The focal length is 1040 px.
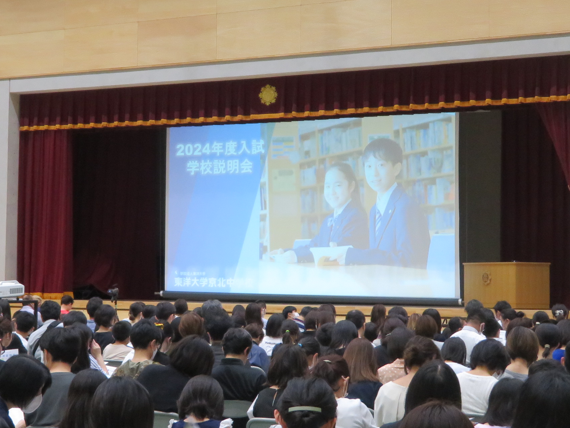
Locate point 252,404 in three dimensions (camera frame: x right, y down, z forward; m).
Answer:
(-0.17, 0.99, 5.42)

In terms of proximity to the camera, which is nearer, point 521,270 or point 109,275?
point 521,270

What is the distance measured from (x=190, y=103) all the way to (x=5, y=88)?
2927mm

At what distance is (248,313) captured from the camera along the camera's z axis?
9.23 meters

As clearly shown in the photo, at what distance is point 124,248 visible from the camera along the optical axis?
18.8 metres

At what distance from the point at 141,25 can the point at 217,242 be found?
3388mm

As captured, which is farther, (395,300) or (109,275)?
(109,275)

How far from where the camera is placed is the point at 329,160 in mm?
14894

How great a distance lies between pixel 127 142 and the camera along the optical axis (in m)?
18.8

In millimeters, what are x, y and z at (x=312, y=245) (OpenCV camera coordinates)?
(381, 447, 14789)

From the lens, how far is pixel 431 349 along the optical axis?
17.6ft

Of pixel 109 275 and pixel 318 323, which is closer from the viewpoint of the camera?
pixel 318 323

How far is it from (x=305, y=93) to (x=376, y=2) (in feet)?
5.67

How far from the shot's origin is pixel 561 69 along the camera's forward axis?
44.0 feet

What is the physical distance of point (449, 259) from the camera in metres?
14.1

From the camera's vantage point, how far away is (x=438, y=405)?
2488 mm

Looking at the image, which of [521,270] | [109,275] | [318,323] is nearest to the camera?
[318,323]

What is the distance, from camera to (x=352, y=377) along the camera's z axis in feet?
19.2

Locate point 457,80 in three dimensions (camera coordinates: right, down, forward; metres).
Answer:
(2.24, -1.74, 13.89)

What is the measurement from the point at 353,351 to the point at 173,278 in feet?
33.7

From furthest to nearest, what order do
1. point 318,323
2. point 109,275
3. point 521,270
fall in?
point 109,275 > point 521,270 > point 318,323

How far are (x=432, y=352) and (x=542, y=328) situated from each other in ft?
7.43

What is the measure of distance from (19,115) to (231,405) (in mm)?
11159
